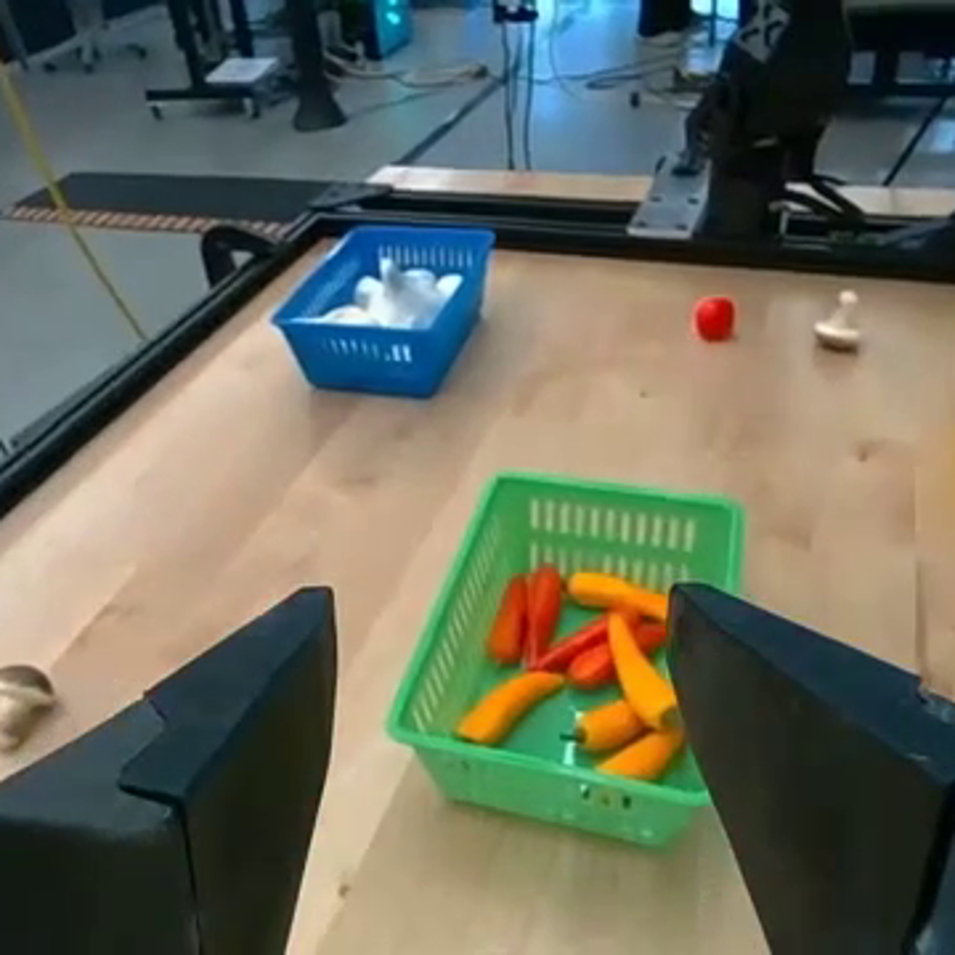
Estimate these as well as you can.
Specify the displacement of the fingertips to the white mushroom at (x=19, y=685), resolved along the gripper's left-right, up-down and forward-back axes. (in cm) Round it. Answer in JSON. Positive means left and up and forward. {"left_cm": 19, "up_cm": -16, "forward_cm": 23}
